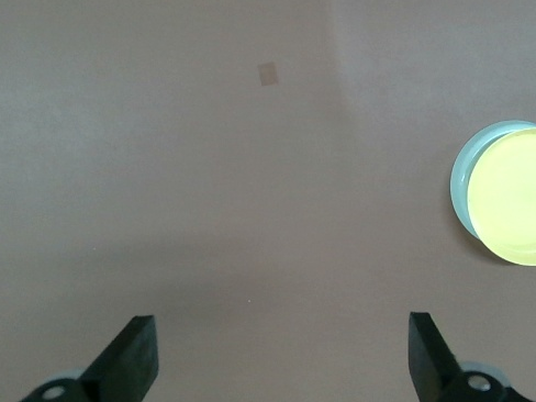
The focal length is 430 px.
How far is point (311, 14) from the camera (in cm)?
58.6
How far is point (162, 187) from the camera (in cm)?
59.3
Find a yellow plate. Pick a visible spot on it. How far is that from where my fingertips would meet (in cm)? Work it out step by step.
Where the fingertips would meet: at (284, 321), depth: about 16.4 cm
Yellow plate: at (535, 186), depth: about 56.4 cm
Ahead = object depth - fingertip depth = 56.4 - 16.4 = 40.0 cm
Right of the fingertips: about 31.0 cm
Down from the fingertips: about -2.8 cm
Total distance = sqrt(ahead^2 + right^2 + down^2) = sqrt(40.0^2 + 31.0^2 + (-2.8)^2) = 50.7 cm
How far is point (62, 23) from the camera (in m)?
0.584
